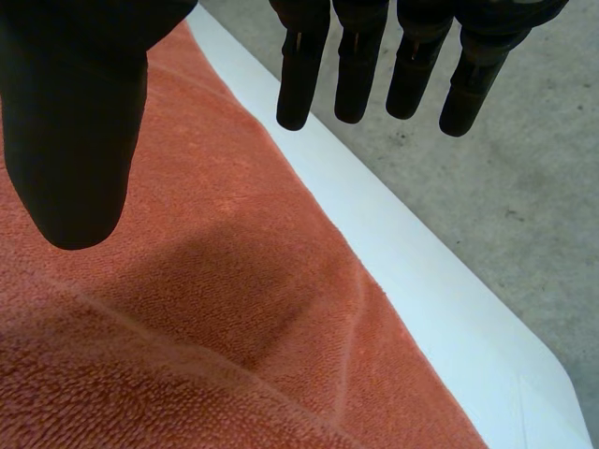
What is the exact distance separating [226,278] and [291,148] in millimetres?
259

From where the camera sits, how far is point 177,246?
24.5cm

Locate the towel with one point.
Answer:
[188, 319]

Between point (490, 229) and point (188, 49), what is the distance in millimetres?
514

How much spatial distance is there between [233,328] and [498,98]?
50.4 centimetres

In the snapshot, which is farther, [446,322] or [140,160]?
[446,322]

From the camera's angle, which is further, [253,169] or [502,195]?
[502,195]

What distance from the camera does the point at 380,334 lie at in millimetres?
317

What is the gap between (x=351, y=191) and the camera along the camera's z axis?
0.505 metres

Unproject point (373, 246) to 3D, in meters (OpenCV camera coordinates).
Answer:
(0.091, 0.029, 0.434)

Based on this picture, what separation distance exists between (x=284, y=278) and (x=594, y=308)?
52.4 cm

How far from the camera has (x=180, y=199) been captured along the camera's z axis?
278 mm

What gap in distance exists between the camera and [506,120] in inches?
20.70

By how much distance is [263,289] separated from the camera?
265mm

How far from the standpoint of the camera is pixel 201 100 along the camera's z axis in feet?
1.303

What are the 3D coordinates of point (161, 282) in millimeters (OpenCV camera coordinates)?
(-79, 36, 217)

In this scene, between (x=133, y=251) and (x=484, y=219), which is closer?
(x=133, y=251)

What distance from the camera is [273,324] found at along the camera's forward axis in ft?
0.815
